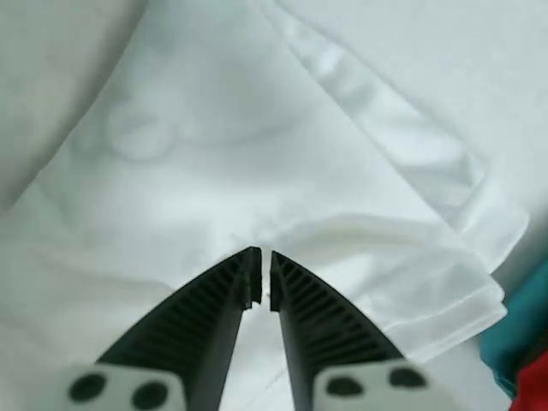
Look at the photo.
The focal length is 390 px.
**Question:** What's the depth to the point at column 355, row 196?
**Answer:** It's roughly 6.7 in from the lens.

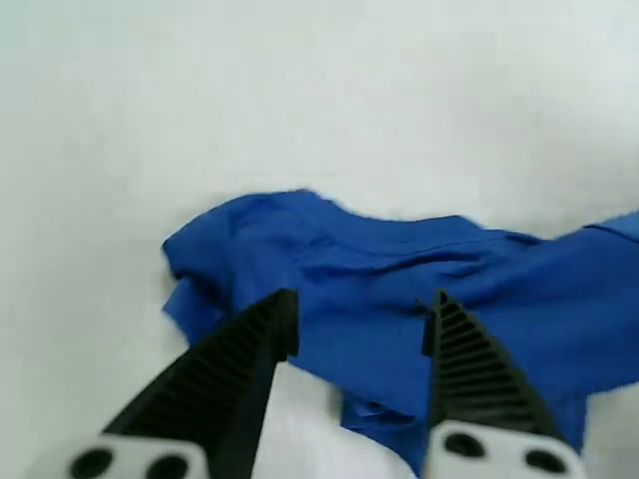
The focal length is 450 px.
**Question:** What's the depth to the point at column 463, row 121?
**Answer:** It's roughly 11.1 in from the lens.

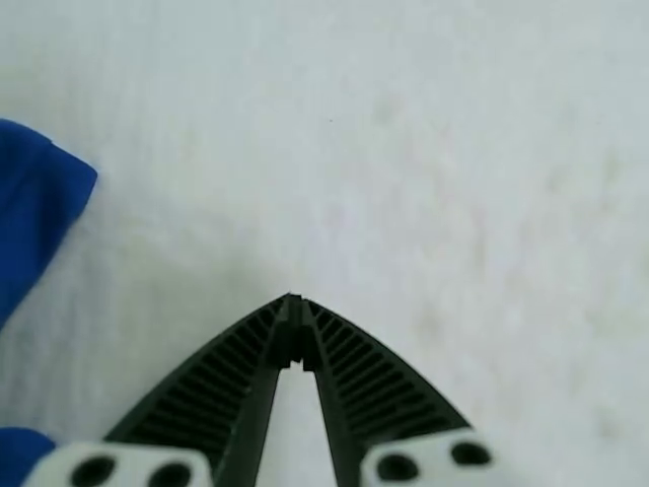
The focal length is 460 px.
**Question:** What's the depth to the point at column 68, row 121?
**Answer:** It's roughly 6.6 in from the lens.

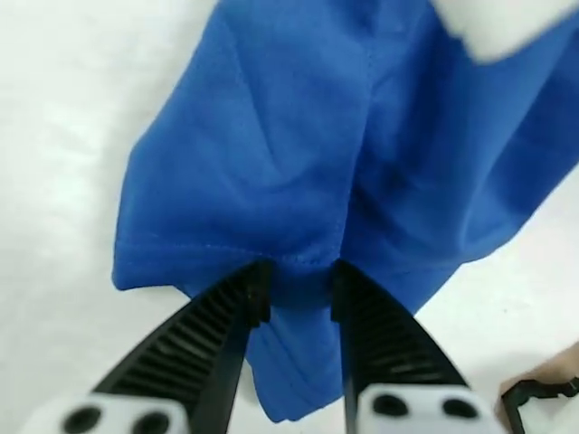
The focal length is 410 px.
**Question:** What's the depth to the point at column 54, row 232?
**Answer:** It's roughly 5.7 in from the lens.

